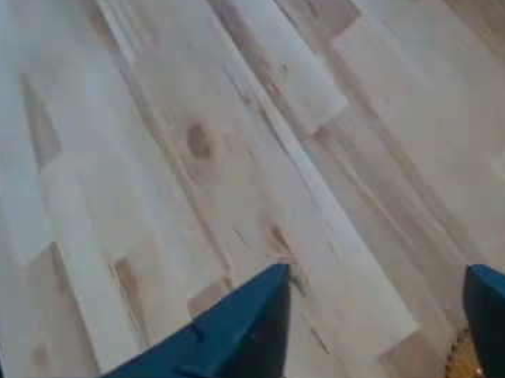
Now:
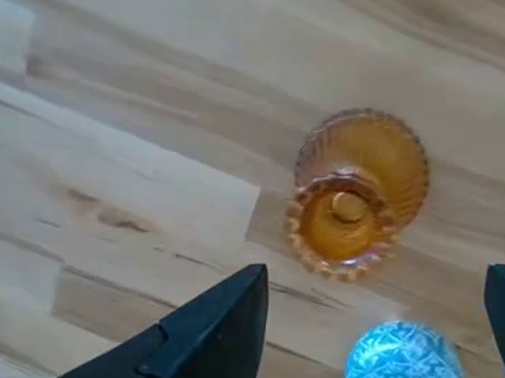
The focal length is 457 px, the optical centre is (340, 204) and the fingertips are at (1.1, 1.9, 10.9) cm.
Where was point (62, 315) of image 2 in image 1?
[193, 309]
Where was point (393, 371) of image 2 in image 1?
out of view
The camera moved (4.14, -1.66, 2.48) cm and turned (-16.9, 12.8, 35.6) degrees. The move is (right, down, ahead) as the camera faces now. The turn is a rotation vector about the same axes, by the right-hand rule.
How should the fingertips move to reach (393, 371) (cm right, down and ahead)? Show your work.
Same point in image 1: out of view, so can't triangulate
Estimated depth ≈ 22.3 cm
Right of the camera = (x - centre x) · depth / focal length = (393 - 340) · 22.3 / 457 = 2.6 cm
Down from the camera = (y - centre y) · depth / focal length = (371 - 204) · 22.3 / 457 = 8.1 cm
Offset = (right, down, depth) - fingertips = (2.6, 8.1, 22.3) - (1.1, 1.9, 10.9) = (1.5, 6.2, 11.4) cm
Is that point where the fingertips would close? no
